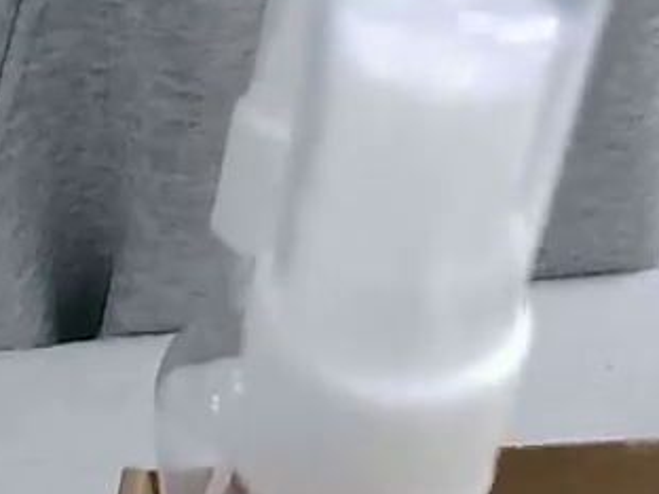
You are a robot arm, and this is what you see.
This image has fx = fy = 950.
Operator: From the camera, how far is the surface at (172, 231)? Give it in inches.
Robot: About 13.4 in from the camera.
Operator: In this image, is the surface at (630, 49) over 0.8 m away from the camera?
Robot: no
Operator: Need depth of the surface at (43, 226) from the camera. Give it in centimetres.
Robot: 33.2 cm or so.
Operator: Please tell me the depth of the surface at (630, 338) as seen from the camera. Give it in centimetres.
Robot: Somewhere near 35.9 cm.
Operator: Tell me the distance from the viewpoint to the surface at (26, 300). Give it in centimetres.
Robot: Somewhere near 33.2 cm.
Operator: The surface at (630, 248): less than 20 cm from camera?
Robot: no
